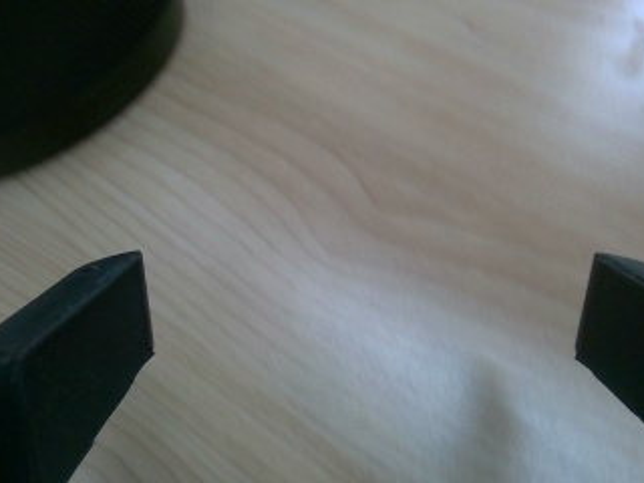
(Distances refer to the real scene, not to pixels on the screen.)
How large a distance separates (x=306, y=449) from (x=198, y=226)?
0.083m

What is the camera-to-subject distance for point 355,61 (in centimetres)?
19.4

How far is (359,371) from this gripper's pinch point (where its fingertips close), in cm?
3.8

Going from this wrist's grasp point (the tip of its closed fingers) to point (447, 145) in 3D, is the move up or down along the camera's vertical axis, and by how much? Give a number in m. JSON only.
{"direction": "up", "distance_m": 0.043}

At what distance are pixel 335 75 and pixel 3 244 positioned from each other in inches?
5.72

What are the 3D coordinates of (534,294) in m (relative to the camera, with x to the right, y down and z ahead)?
(0.068, 0.017, 0.140)

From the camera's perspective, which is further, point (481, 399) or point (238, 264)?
point (238, 264)

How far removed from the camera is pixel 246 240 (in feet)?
0.505

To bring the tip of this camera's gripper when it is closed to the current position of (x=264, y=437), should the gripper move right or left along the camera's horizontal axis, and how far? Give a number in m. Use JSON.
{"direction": "left", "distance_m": 0.025}

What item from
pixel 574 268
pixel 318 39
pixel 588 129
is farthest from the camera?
pixel 318 39

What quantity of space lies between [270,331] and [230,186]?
0.058 metres

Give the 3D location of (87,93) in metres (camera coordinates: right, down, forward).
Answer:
(-0.093, -0.059, 0.173)

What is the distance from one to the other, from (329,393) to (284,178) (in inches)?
3.12

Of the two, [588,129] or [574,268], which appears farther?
[588,129]

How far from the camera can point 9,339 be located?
58 mm

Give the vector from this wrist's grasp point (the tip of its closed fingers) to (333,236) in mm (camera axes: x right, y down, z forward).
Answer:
(-5, -8, 40)

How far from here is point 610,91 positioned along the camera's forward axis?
0.179 metres

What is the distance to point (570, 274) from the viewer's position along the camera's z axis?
143 millimetres

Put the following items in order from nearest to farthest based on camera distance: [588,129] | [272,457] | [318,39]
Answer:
[272,457] < [588,129] < [318,39]

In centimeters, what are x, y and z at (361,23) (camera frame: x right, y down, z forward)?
(1.9, -10.4, 20.7)

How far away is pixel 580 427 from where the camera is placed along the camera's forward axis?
0.121 metres

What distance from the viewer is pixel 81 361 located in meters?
0.066

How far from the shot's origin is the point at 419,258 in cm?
14.8

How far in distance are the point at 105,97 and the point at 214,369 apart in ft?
0.427

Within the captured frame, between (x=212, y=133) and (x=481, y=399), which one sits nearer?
(x=481, y=399)

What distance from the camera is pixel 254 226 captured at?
15.6 centimetres

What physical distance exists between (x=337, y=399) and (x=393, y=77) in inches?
5.26
